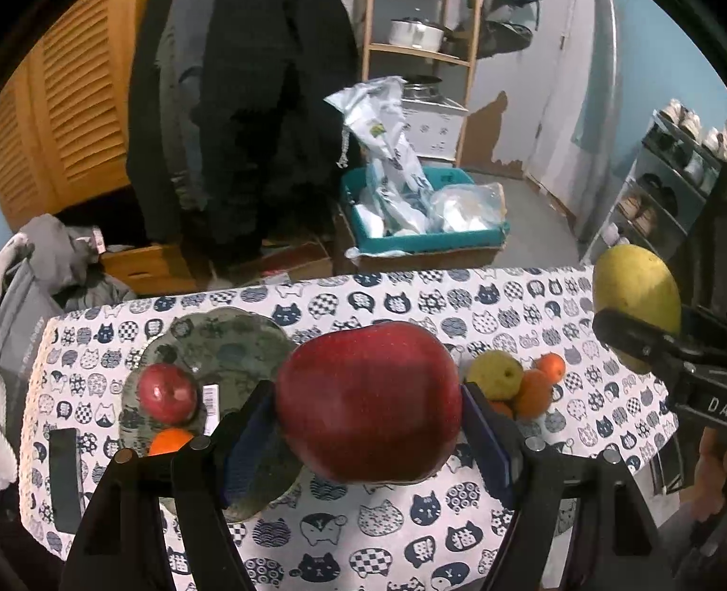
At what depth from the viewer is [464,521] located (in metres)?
0.218

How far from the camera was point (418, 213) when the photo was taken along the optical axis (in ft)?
1.983

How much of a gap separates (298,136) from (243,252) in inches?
15.97

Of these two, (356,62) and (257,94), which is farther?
(356,62)

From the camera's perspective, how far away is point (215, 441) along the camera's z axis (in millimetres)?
69

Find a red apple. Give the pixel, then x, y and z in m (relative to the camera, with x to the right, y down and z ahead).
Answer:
(368, 400), at (0.001, 0.030, 0.080)

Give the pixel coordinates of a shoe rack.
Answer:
[662, 191]

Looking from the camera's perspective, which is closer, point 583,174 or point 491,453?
point 491,453

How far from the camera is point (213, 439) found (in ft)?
0.228

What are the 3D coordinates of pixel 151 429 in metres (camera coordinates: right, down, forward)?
(-0.264, 0.163, 0.261)

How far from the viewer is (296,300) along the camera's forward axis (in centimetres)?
38.7

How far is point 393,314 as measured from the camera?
387 millimetres

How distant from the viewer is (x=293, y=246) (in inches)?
32.00

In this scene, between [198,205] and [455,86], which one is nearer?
[198,205]

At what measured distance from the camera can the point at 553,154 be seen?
1412 millimetres

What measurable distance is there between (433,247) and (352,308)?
0.274m

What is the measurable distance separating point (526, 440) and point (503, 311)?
1.273 feet

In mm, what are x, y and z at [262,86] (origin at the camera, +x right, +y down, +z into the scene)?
(-172, -361, 383)

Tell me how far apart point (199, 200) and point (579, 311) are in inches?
30.21
